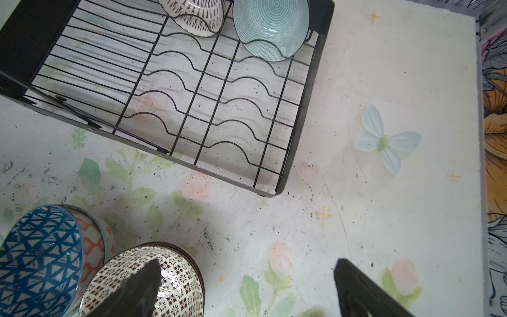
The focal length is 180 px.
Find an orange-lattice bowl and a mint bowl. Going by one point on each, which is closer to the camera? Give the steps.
Orange-lattice bowl: at (93, 247), depth ≈ 19.2 cm
Mint bowl: at (271, 27), depth ≈ 27.7 cm
Depths: 19.2 < 27.7
Closer: orange-lattice bowl
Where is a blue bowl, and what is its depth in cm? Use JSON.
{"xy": [38, 261], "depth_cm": 17.1}
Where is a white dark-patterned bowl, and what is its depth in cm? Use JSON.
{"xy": [192, 16], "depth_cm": 29.6}
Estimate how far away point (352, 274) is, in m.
0.082
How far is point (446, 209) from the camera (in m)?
0.282
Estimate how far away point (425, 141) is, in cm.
30.0
